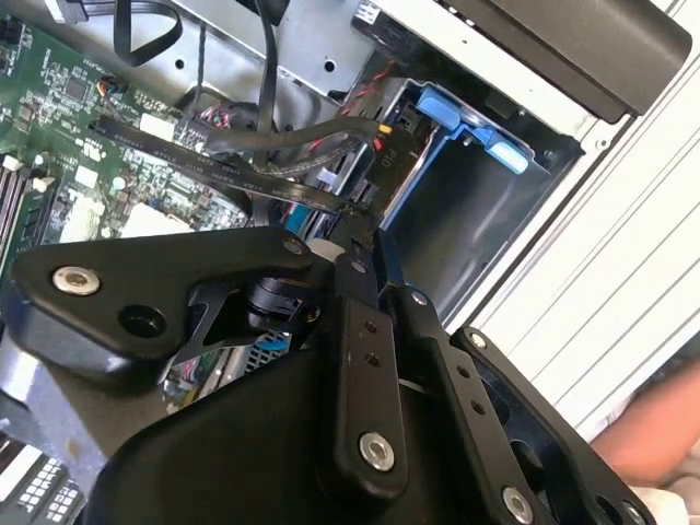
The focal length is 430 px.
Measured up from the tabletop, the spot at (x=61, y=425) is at 268 mm.
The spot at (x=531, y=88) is 163 mm above the tabletop.
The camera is 316 mm above the tabletop.
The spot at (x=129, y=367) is 264 mm above the tabletop.
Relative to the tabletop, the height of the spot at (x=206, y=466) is 274 mm.
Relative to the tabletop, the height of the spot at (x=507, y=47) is 163 mm.
